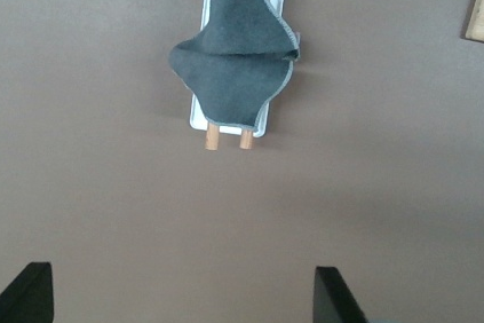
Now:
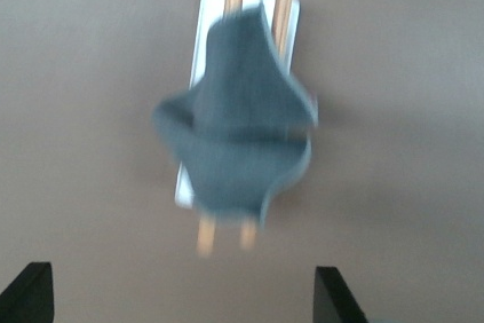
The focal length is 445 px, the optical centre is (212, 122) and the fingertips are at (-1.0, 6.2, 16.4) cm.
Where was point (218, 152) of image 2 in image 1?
[220, 68]
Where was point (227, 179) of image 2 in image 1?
[227, 90]
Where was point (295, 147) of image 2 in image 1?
[281, 66]
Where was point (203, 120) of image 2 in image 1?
[207, 45]
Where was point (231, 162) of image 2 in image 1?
[230, 75]
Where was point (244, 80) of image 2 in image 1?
[239, 11]
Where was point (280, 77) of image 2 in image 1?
[268, 8]
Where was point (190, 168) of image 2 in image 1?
[197, 87]
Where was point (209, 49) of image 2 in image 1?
out of view
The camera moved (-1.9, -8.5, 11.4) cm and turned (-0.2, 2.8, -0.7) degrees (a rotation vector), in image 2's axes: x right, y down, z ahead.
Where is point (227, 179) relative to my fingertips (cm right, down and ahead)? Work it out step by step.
Match in image 1: (227, 90)
Lens distortion: small
Corrected for the turn = (227, 90) rotated by (0.2, -2.8, 0.7) degrees = (206, 89)
Shift in y = 89 - 179 = -90 px
Pixels from centre = 89 - 122 = -33 px
Depth = (focal length * move down - pixels from centre * move ahead) / shift = (445 * (-8.5) - (-33) * 11.4) / (-90) = (-3782.5 - (-376.2)) / (-90) = -3406.3 / (-90) = 37.8 cm
Right of the camera = (x - centre x) * depth / focal length = (227 - 212) * 37.8 / 445 = 1.3 cm
Down from the camera = (y - centre y) * depth / focal length = (179 - 122) * 37.8 / 445 = 4.8 cm
Offset = (right, down, depth) - fingertips = (1.3, 4.8, 37.8) - (-1.0, 6.2, 16.4) = (2.3, -1.4, 21.4) cm
Between the fingers? no
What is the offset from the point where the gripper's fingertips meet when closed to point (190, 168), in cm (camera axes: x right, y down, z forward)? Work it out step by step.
Match in image 1: (197, 87)
Lens distortion: small
Corrected for the turn = (197, 87) rotated by (0.2, -2.8, 0.7) degrees = (176, 85)
Shift in y = 85 - 168 = -83 px
Pixels from centre = 85 - 122 = -37 px
Depth = (focal length * move down - pixels from centre * move ahead) / shift = (445 * (-8.5) - (-37) * 11.4) / (-83) = (-3782.5 - (-421.8)) / (-83) = -3360.7 / (-83) = 40.5 cm
Right of the camera = (x - centre x) * depth / focal length = (190 - 212) * 40.5 / 445 = -2.0 cm
Down from the camera = (y - centre y) * depth / focal length = (168 - 122) * 40.5 / 445 = 4.2 cm
Offset = (right, down, depth) - fingertips = (-2.0, 4.2, 40.5) - (-1.0, 6.2, 16.4) = (-1.0, -2.0, 24.1) cm
Between the fingers? no
